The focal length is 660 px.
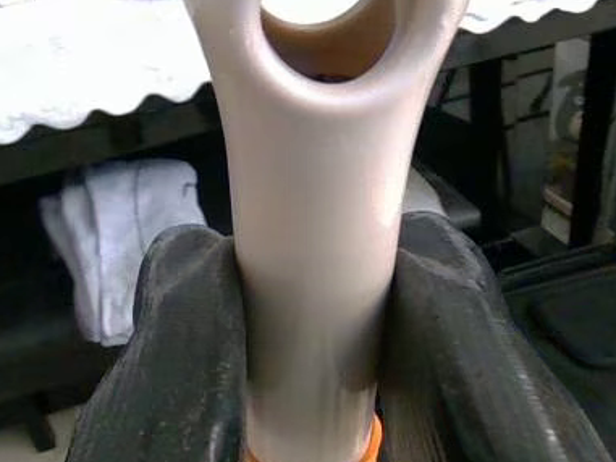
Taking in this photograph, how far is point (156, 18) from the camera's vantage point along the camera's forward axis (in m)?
0.606

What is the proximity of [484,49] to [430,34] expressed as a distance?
2.335ft

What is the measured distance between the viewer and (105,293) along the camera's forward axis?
643 mm

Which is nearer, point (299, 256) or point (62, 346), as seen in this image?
point (299, 256)

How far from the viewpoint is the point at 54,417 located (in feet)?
3.663

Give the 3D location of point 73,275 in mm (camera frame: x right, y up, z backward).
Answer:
(-248, -46, -681)

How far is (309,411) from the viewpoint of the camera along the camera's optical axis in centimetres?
9.5

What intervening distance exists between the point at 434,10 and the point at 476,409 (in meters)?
0.038

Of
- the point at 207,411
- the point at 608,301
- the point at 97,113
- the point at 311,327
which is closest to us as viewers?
the point at 207,411

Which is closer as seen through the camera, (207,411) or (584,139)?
(207,411)

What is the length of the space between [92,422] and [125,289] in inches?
24.04

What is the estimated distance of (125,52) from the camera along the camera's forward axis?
0.609 m

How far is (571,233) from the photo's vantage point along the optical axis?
1110 millimetres

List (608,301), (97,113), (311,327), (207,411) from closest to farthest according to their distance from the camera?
(207,411) → (311,327) → (97,113) → (608,301)

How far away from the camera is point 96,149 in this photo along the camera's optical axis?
2.115 feet

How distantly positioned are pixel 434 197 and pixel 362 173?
698mm

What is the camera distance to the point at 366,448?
10.5 centimetres

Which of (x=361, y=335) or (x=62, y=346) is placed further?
(x=62, y=346)

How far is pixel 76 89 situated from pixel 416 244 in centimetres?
58.5

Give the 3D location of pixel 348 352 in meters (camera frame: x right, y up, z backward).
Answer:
(0.005, -0.016, -0.088)

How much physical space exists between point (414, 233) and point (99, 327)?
59.1 centimetres

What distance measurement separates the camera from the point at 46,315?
67.3 centimetres

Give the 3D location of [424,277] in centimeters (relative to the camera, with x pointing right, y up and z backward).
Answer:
(1.4, -0.6, -8.2)
